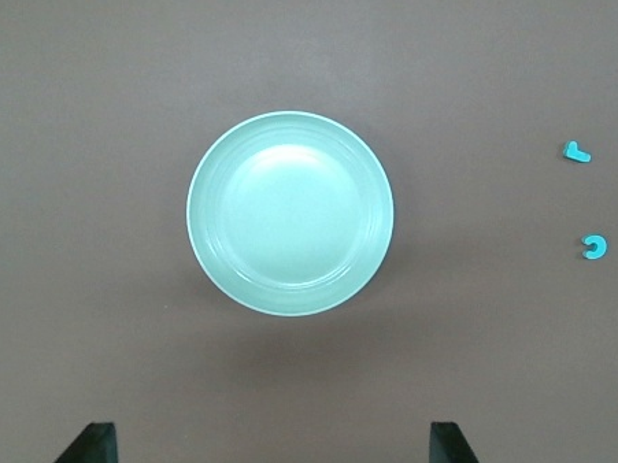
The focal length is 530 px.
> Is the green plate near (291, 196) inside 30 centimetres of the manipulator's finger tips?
Nope
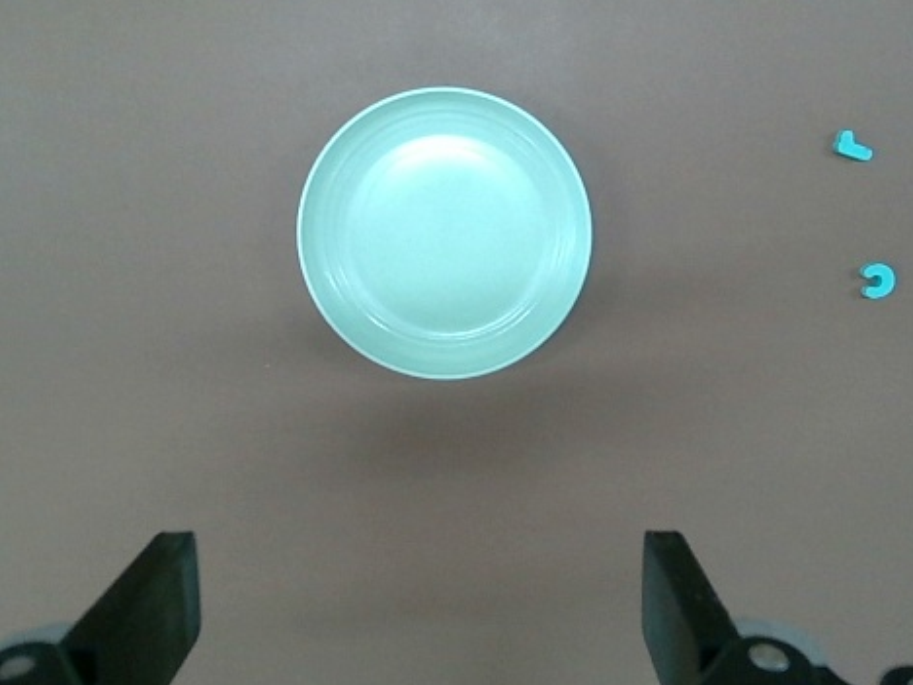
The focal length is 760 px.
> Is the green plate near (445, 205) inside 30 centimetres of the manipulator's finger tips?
Nope
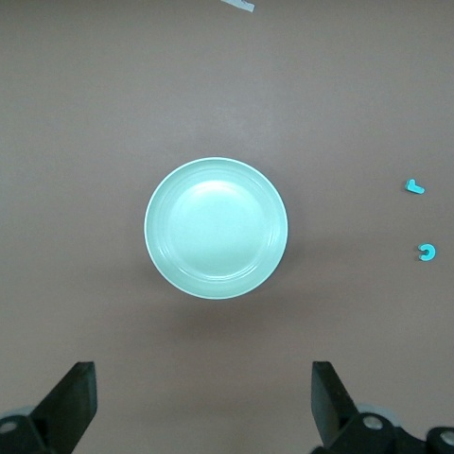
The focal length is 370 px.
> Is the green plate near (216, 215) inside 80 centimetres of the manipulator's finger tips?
Yep
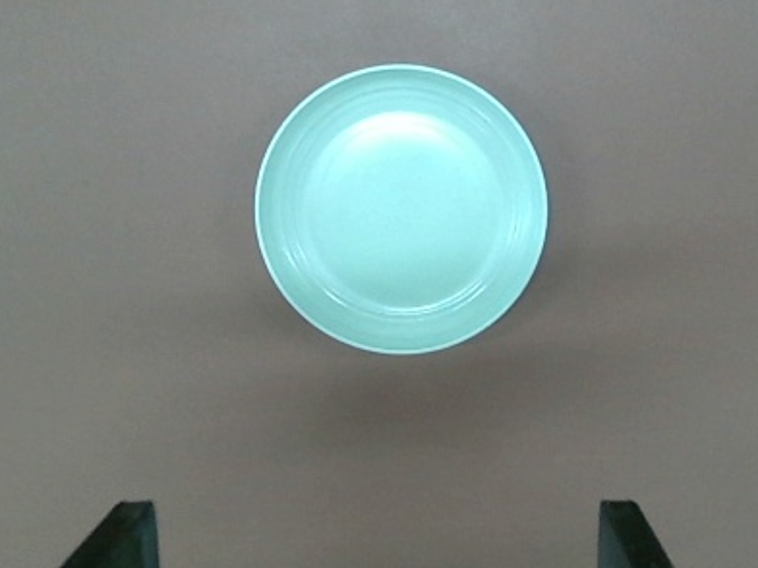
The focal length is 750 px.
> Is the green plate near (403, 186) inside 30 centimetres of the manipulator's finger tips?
Nope
